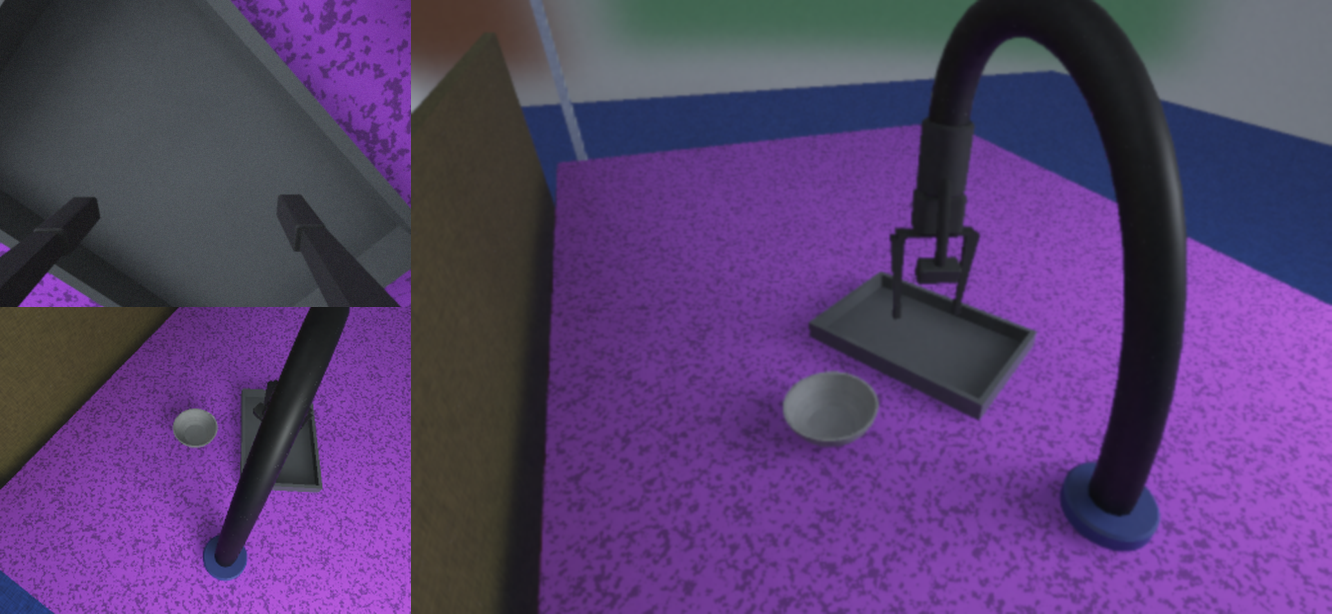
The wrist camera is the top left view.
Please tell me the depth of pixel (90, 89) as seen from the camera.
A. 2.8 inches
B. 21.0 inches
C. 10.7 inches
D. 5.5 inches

D.

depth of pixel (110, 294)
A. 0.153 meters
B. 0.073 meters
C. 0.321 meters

A.

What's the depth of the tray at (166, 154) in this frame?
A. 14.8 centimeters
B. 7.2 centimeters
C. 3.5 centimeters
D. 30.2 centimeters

A.

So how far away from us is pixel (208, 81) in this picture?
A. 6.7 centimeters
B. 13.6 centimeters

B.

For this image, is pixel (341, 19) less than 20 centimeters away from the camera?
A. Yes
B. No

A.

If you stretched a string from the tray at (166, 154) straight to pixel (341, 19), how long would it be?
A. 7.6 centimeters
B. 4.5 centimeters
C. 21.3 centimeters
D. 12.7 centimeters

D.

